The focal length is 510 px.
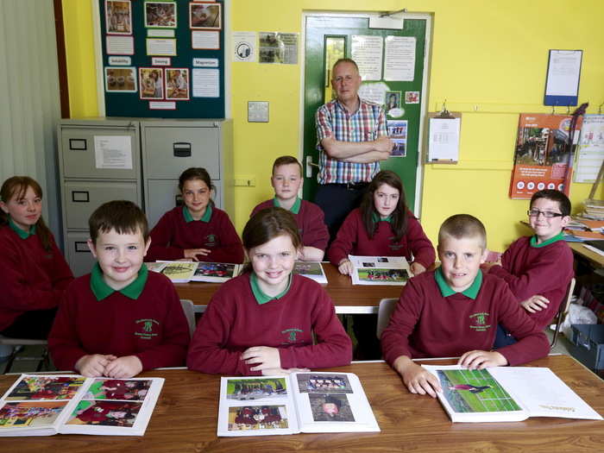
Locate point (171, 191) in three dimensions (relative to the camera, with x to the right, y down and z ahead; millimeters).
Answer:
(-961, -254, 3760)

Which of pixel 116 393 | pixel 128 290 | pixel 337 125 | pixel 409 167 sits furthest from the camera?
pixel 409 167

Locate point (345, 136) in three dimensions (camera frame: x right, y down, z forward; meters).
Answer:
(0.31, -0.63, 3.59)

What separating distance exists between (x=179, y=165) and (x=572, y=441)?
3.11 metres

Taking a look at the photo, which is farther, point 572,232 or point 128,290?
point 572,232

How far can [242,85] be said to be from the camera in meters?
4.19

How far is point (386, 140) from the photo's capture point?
11.4ft

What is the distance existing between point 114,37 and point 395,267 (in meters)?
3.07

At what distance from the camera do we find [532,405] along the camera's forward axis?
129 cm

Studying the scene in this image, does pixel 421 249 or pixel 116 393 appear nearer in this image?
pixel 116 393

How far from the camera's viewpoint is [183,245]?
302cm

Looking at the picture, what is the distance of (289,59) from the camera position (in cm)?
412

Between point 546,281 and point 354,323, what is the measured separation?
3.44ft

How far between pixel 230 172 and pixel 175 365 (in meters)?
2.63

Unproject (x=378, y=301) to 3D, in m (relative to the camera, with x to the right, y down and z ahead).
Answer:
(0.31, 0.31, 2.08)

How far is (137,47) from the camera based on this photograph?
13.5 feet

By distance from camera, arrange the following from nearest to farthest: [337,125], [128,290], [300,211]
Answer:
[128,290] → [300,211] → [337,125]

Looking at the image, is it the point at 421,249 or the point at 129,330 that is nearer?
the point at 129,330

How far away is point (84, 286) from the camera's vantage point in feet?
5.46

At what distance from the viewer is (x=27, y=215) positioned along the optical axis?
2.52m

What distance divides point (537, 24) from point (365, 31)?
4.55 ft

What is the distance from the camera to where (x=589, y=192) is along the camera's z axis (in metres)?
4.44

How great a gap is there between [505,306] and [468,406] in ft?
1.85
